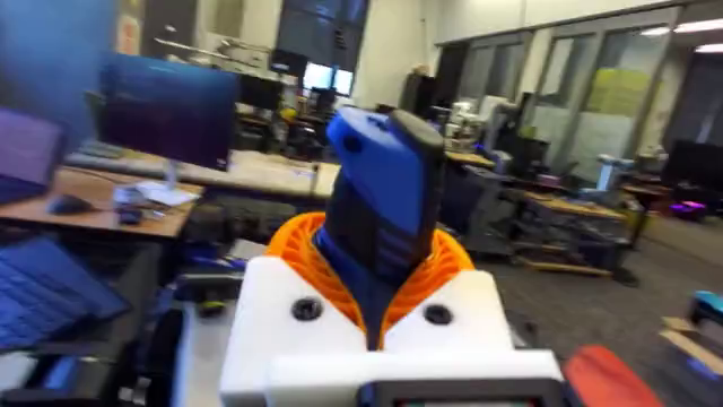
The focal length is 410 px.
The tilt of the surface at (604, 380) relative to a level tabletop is 71°.
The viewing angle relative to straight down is 76°.
